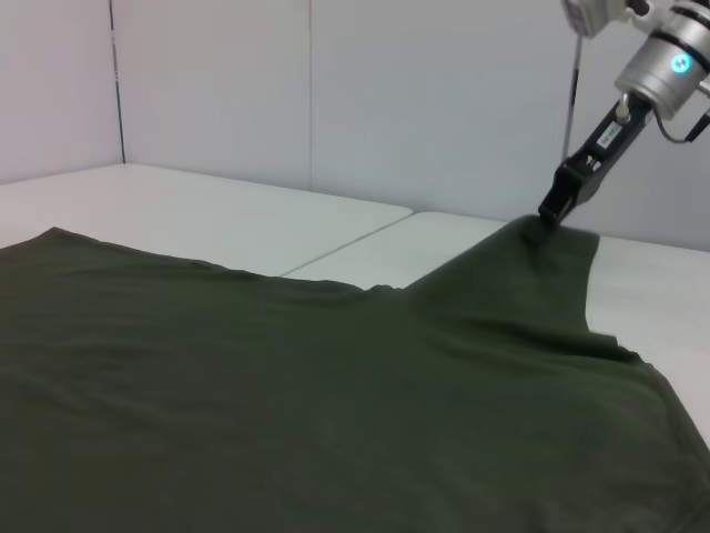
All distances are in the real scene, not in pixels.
pixel (x=300, y=156)–pixel (x=295, y=131) distance: 35 mm.
pixel (x=56, y=350) depth value: 479 mm.
pixel (x=56, y=350) to pixel (x=209, y=223) dist: 354 mm.
camera depth of pixel (x=240, y=483): 340 mm.
which nearer pixel (x=295, y=131) vs pixel (x=231, y=332): Pixel (x=231, y=332).
